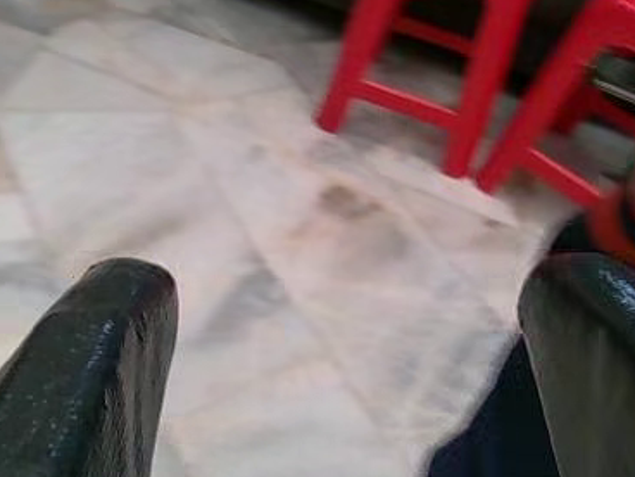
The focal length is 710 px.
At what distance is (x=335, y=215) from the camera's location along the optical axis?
50.79 inches

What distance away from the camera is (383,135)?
58.59 inches

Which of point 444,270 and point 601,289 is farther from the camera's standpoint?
point 444,270

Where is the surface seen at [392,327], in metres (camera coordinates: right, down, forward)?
(0.125, 0.147, 1.147)

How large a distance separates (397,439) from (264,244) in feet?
1.306

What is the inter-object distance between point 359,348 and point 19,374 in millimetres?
1051

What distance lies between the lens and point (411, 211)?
4.432 feet

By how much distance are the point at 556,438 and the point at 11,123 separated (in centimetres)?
133.7

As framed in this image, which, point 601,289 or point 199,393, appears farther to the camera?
point 199,393

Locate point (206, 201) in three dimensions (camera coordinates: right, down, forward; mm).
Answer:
(-195, -65, 1235)

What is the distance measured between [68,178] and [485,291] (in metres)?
0.761

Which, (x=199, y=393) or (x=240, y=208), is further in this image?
(x=240, y=208)

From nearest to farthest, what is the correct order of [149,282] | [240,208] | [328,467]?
1. [149,282]
2. [328,467]
3. [240,208]

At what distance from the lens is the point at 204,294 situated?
3.590 feet

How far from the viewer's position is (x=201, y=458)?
0.917 metres

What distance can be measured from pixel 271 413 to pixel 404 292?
1.129 feet

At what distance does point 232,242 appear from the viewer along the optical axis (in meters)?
1.182

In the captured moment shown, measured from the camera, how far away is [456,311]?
3.954 ft

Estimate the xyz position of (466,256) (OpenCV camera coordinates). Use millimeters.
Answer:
(279, 35, 1303)

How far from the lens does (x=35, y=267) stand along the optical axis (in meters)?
1.055

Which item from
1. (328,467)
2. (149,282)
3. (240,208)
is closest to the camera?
(149,282)

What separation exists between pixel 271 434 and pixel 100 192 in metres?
0.521

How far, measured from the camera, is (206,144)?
1340mm
